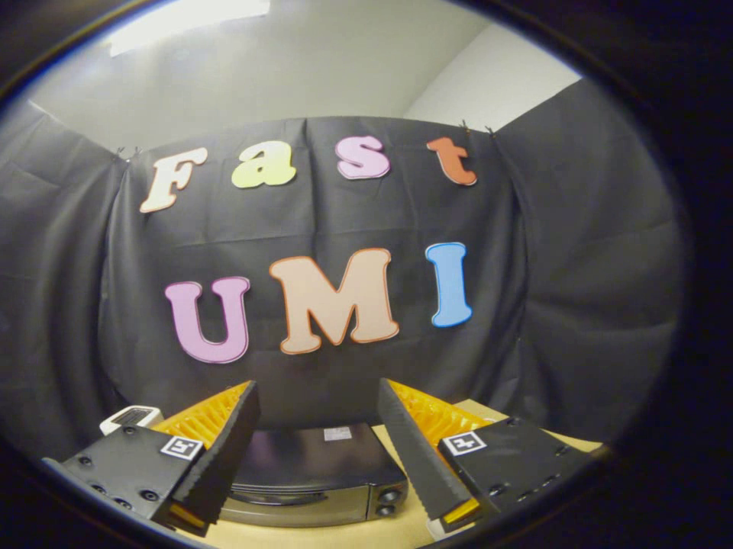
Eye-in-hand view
**How far is pixel column 408, row 346 from where the picture was taken (millimeters)? Return JSON.**
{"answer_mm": 759}

**How far off is pixel column 485, row 179 from whoever took this picture (millimeters)? Return JSON.**
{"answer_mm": 975}

**Depth reading at pixel column 265, row 178 (millimeters)? Return JSON.**
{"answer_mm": 790}

